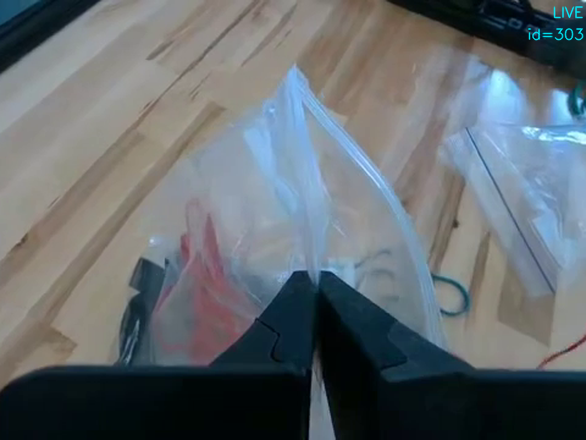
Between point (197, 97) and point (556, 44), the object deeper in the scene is point (556, 44).
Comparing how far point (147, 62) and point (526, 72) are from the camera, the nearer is point (147, 62).
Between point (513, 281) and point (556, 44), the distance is 12.7 inches.
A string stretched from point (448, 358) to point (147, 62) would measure 16.4 inches.
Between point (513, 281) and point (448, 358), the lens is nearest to point (448, 358).
